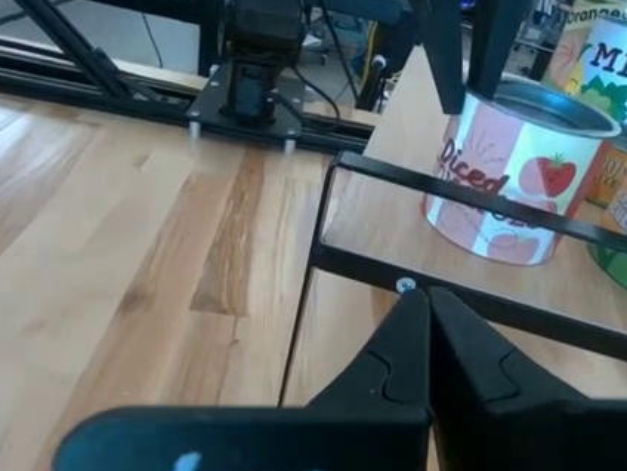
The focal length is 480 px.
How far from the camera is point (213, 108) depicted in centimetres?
56.9

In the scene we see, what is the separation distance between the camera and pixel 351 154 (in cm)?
16.1

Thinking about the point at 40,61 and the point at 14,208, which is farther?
the point at 40,61

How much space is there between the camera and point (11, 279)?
1.109 feet

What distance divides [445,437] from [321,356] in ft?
0.821

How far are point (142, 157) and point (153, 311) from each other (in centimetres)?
22.0

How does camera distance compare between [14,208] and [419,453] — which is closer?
[419,453]

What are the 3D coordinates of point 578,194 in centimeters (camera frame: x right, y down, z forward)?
(10.1, -1.5, 16.8)

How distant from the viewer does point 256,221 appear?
0.442 meters

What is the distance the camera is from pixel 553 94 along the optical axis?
0.192m

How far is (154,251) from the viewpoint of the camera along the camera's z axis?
0.385 metres

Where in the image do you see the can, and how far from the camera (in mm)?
(516, 175), 163 mm

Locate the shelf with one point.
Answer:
[383, 196]

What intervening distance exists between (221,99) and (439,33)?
469 mm

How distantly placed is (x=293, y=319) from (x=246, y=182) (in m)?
0.192

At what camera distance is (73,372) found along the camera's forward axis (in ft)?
0.944

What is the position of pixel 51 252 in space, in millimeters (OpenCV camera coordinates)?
(-187, 12, 365)

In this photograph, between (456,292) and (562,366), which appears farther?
(562,366)

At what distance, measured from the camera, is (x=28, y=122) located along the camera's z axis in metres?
0.518
